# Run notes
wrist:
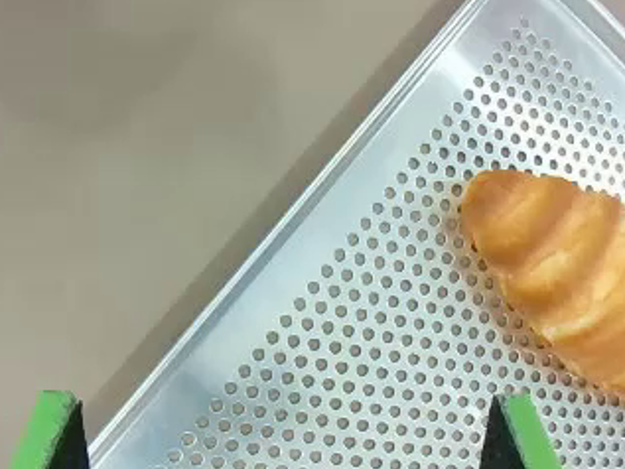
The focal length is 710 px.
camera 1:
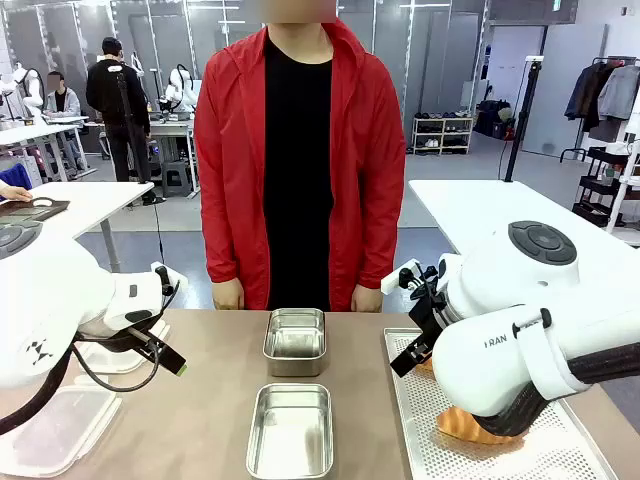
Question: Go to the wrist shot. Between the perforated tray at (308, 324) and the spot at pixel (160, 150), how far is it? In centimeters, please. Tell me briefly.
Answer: About 8.5 centimetres apart.

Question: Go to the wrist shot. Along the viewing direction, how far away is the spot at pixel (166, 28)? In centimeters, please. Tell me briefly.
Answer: About 26.6 centimetres.

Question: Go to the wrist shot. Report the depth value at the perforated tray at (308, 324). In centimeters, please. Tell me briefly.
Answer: Roughly 26.7 centimetres.

